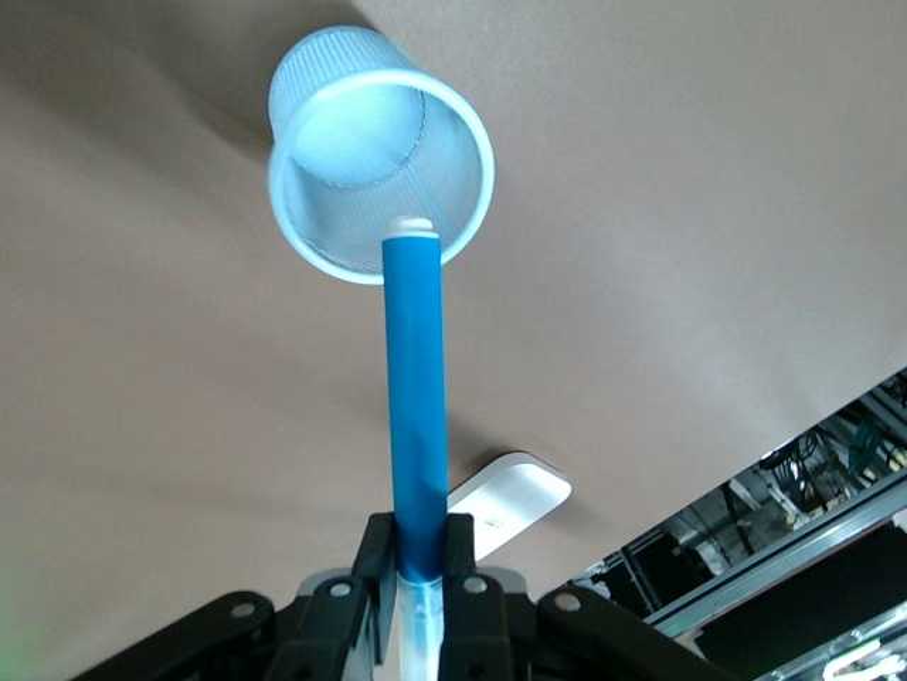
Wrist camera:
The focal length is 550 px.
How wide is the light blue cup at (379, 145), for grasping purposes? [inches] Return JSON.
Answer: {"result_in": 3.3}
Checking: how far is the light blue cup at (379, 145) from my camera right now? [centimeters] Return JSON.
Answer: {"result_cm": 29.6}
